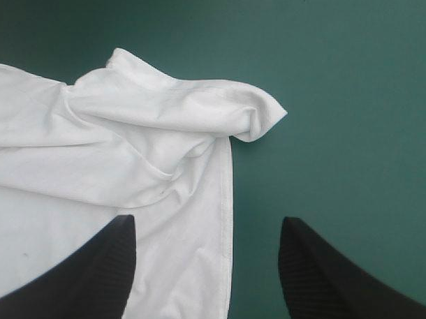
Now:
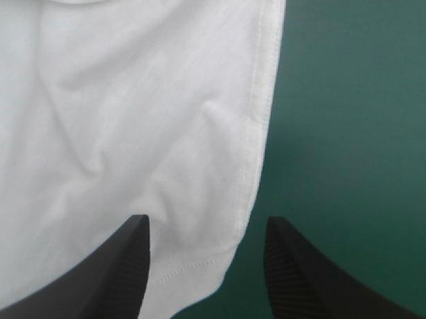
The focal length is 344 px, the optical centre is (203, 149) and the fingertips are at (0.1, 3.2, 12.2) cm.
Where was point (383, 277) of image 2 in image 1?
out of view
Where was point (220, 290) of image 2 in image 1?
out of view
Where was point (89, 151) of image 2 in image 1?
[139, 280]
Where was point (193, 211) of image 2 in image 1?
[195, 313]
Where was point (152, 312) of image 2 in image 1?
out of view
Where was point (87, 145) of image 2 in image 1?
[138, 274]
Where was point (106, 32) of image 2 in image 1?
[148, 221]
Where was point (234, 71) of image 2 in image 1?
[211, 232]
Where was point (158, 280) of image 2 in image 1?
out of view
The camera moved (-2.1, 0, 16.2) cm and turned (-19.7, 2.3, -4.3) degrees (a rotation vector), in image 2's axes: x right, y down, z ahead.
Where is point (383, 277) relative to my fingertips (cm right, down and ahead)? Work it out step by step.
Match in image 1: out of view, so can't triangulate
Depth by eye: about 17.5 cm
Right of the camera: about 9.0 cm
Down from the camera: about 6.4 cm
Offset = (right, down, depth) - fingertips = (9.0, 6.4, 17.5) - (0.1, 3.2, 12.2) = (8.9, 3.2, 5.3) cm
Would closing now pinch that exact spot? no
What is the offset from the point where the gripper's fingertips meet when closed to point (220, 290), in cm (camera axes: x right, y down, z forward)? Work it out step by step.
Match in image 1: out of view, so can't triangulate
Depth by eye: about 17.8 cm
Right of the camera = (x - centre x) * depth / focal length = (220 - 203) * 17.8 / 344 = 0.9 cm
Down from the camera = (y - centre y) * depth / focal length = (290 - 149) * 17.8 / 344 = 7.3 cm
Offset = (right, down, depth) - fingertips = (0.9, 7.3, 17.8) - (0.1, 3.2, 12.2) = (0.8, 4.1, 5.6) cm
Would closing now pinch that exact spot? no
